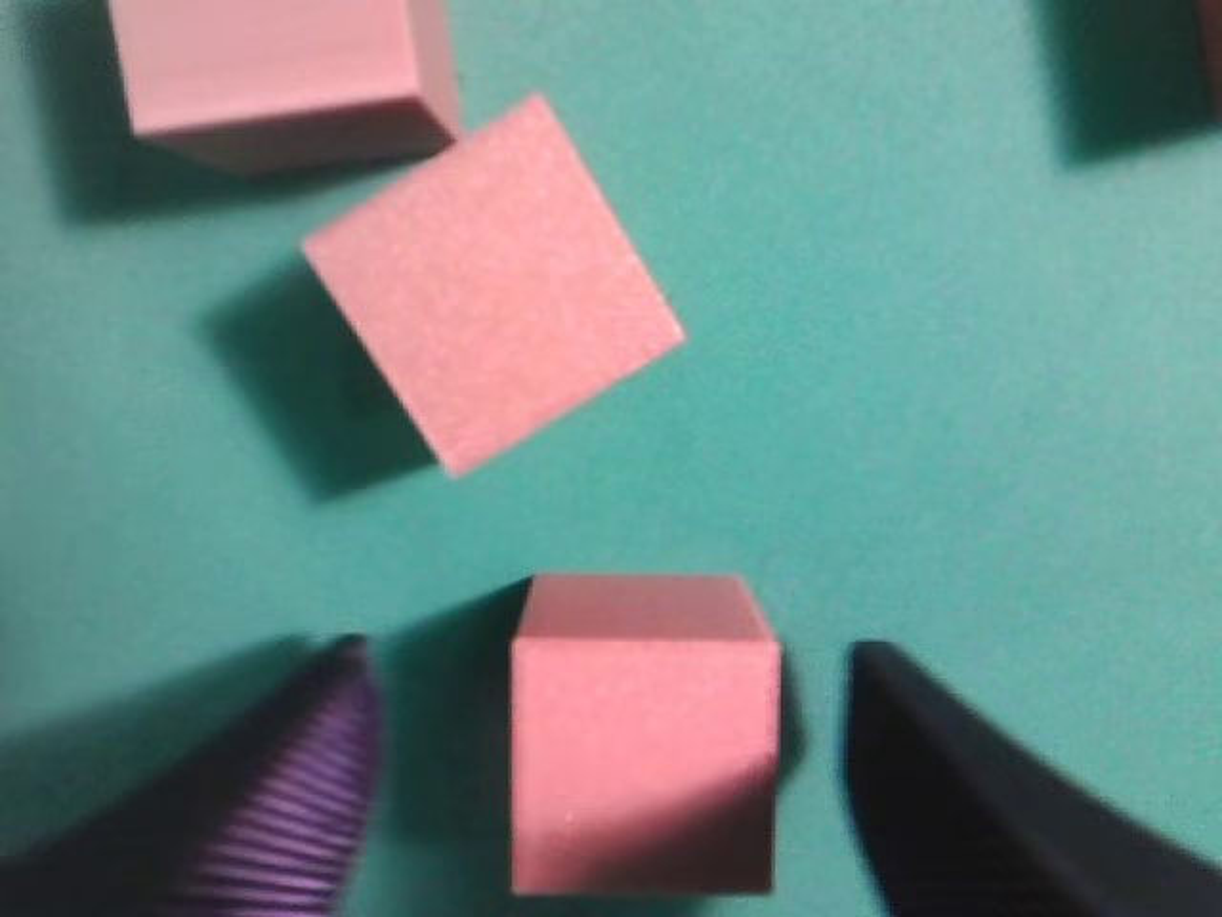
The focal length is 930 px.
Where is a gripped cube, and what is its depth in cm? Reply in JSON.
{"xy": [646, 677], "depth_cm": 10.5}
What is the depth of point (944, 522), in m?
0.133
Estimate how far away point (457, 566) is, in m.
0.134
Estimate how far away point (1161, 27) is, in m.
0.125
